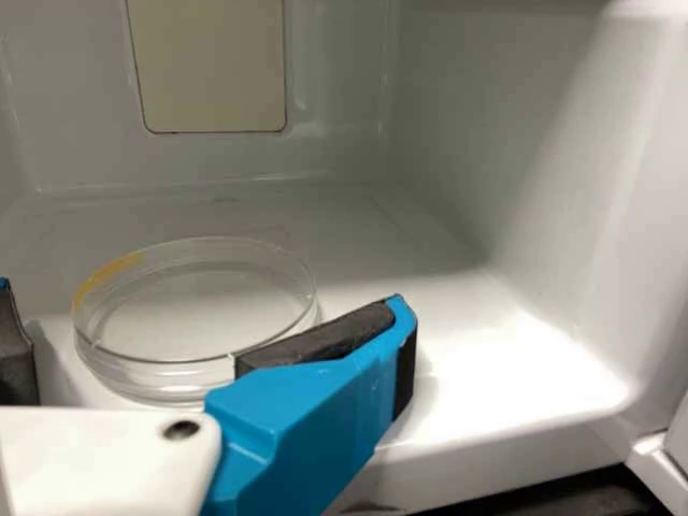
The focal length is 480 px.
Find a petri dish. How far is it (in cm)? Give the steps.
Pixel: (163, 316)
Endpoints: (95, 374), (276, 247)
Size in the image = √((276 - 95)² + (374 - 247)²) = 221 px
True size ≈ 10.6 cm
Distance from the camera = focal length × true size / size in the image = 480 × 10.6 / 221 = 23.0 cm
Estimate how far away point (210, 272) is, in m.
0.252
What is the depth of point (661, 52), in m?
0.155
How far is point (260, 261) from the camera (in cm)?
25.7
